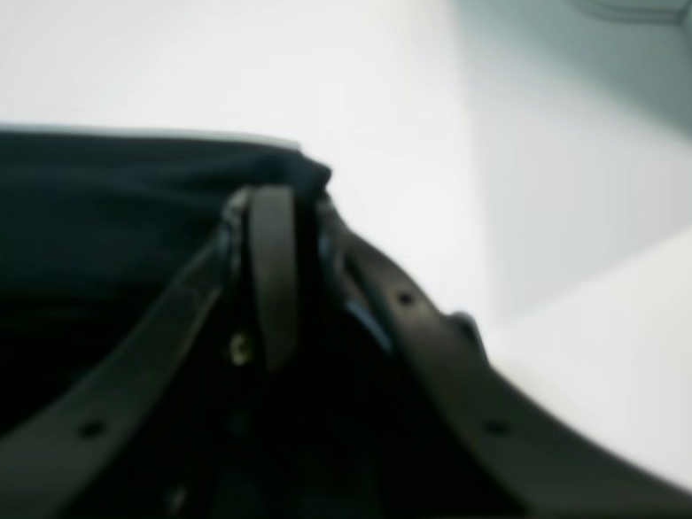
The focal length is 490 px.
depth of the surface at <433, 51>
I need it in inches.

10.6 inches.

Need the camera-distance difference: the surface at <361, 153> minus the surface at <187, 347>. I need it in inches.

6.5 inches.

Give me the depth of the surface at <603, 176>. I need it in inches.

9.6 inches.

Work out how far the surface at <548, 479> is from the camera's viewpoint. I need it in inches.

2.0 inches.

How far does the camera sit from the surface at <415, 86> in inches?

10.2 inches.

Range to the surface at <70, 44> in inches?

9.8 inches.

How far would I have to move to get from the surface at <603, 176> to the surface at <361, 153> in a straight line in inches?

4.5 inches.

